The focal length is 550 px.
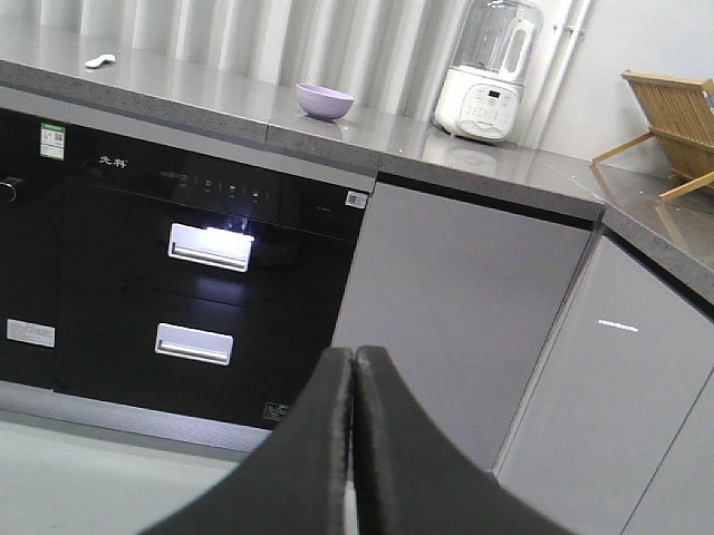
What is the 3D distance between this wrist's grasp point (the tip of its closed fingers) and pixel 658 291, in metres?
0.954

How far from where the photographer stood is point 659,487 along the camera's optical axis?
0.836 m

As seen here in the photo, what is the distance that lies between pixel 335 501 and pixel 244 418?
1.366 m

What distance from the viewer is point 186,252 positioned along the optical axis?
117.7 cm

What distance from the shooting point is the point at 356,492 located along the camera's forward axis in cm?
10.1

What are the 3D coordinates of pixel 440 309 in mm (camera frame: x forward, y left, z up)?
(1236, -185, -127)

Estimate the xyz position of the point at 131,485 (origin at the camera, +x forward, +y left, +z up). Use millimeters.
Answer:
(1259, 507, -524)

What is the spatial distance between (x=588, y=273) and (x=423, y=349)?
15.42 inches

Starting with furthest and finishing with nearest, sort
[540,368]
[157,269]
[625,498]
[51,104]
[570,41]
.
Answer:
1. [570,41]
2. [540,368]
3. [157,269]
4. [51,104]
5. [625,498]

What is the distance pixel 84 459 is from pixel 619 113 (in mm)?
1744

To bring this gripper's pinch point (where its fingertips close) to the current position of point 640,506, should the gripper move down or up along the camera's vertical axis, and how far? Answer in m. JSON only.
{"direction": "down", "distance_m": 0.365}

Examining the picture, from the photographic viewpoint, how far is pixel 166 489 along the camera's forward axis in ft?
4.163

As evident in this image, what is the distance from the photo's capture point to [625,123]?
1.721 metres

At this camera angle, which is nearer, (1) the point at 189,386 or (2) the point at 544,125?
(1) the point at 189,386

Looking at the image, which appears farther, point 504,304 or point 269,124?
point 504,304

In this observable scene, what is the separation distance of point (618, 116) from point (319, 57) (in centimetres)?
92.7

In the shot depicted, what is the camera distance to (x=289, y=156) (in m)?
1.097

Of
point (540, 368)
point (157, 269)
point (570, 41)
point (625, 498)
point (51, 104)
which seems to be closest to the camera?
point (625, 498)

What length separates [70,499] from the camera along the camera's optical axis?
1.184 meters

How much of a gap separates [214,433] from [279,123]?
779mm

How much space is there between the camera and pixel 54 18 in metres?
1.608

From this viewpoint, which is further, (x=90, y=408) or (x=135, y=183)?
(x=90, y=408)

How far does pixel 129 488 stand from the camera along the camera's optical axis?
1248 millimetres

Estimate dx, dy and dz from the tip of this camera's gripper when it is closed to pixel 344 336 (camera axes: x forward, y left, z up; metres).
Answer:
(1.139, 0.029, -0.160)

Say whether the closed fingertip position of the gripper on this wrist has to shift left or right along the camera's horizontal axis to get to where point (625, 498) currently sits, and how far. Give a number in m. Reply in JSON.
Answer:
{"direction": "right", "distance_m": 0.435}

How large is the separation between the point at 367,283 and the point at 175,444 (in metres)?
0.654

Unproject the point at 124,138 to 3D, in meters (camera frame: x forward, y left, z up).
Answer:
(1.083, 0.451, 0.221)
